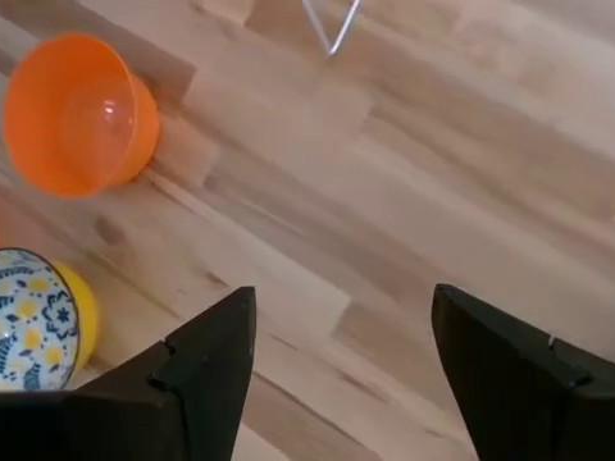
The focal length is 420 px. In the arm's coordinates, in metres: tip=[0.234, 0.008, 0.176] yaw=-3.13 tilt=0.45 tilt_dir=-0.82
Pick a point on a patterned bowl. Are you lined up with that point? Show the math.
Patterned bowl: pixel (24, 306)
Going straight down, the gripper lands at: (411, 250)
Offset right in the image ≈ -0.321 m
Offset up in the image ≈ -0.054 m
Image right, in the arm's axes = (cos(yaw), sin(yaw)) = (cos(-3.13), sin(-3.13)) = (-1.000, -0.012)
Image up, in the arm's axes = (-sin(yaw), cos(yaw)) = (0.012, -1.000)
Move = offset right · image right + offset up · image up = -0.321 · (-1.000, -0.012) + (-0.054) · (0.012, -1.000) = (0.320, 0.058) m
New position = tip + move = (0.234, 0.008) + (0.320, 0.058) = (0.554, 0.066) m
Length of the move = √(0.320² + 0.058²) = 0.325 m
Lined up (within 0.02 m)? 0.325 ≥ 0.02, so no
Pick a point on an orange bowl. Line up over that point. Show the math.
Orange bowl: pixel (81, 121)
Going straight down, the gripper lands at: (411, 250)
Offset right in the image ≈ -0.270 m
Offset up in the image ≈ 0.104 m
Image right, in the arm's axes = (cos(yaw), sin(yaw)) = (cos(-3.13), sin(-3.13)) = (-1.000, -0.012)
Image up, in the arm's axes = (-sin(yaw), cos(yaw)) = (0.012, -1.000)
Move = offset right · image right + offset up · image up = -0.270 · (-1.000, -0.012) + 0.104 · (0.012, -1.000) = (0.271, -0.101) m
New position = tip + move = (0.234, 0.008) + (0.271, -0.101) = (0.505, -0.093) m
Length of the move = √(0.271² + (-0.101)²) = 0.289 m
Lined up before the move (within 0.02 m)? 0.289 ≥ 0.02, so no
